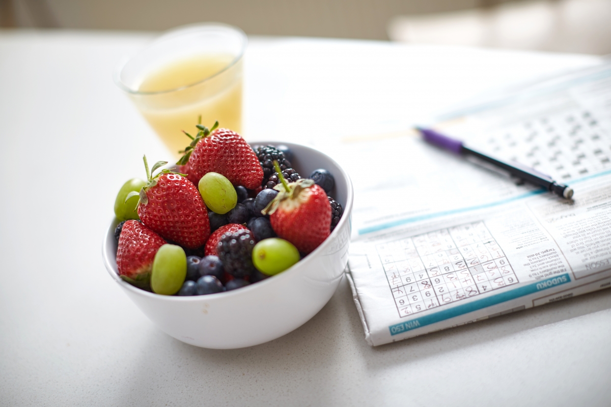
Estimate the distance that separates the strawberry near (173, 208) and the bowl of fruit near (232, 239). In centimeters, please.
roughly 4.4 centimeters

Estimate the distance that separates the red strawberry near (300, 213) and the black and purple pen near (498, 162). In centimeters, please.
roughly 18.1 centimeters

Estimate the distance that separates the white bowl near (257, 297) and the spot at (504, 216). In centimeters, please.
roughly 17.4 centimeters

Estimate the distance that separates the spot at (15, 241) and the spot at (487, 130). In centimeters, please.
roughly 39.5 centimeters

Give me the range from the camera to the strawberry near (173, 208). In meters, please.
The depth is 0.294 meters.

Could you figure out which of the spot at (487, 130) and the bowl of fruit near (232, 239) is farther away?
Farther: the spot at (487, 130)

